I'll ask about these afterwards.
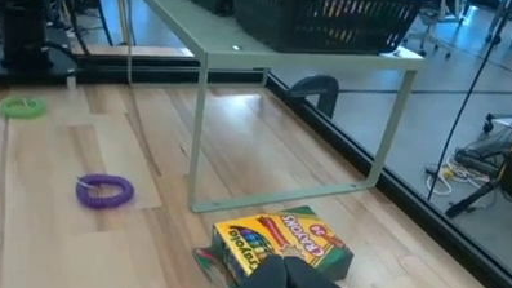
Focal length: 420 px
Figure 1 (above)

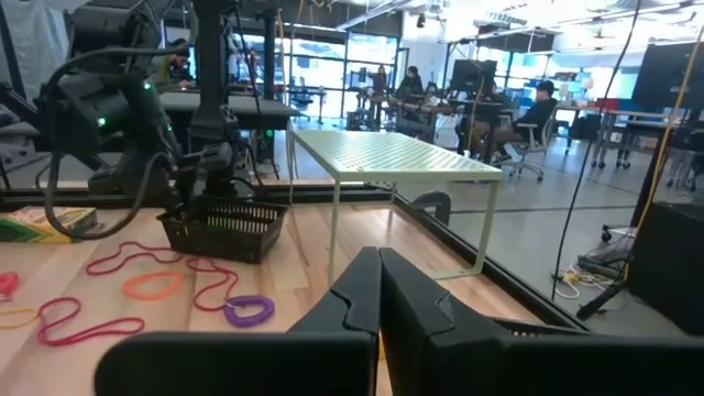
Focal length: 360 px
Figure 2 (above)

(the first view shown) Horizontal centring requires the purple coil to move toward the right.
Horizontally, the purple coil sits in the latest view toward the left.
